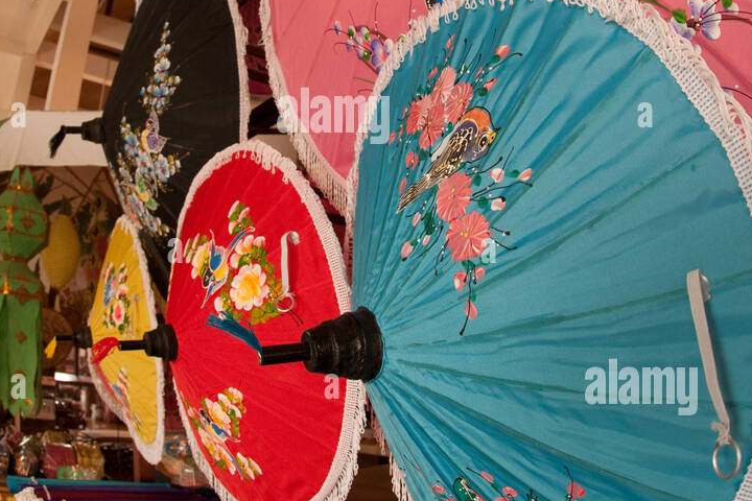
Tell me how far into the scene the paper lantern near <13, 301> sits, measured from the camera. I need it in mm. 3694 mm.
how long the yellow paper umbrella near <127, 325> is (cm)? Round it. 61 cm.
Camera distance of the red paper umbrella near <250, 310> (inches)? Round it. 64 in.
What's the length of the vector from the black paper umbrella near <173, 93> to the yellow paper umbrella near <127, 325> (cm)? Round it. 65 cm.
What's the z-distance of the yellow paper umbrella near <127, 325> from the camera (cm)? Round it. 243 cm.
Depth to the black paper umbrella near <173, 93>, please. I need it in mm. 2161 mm.
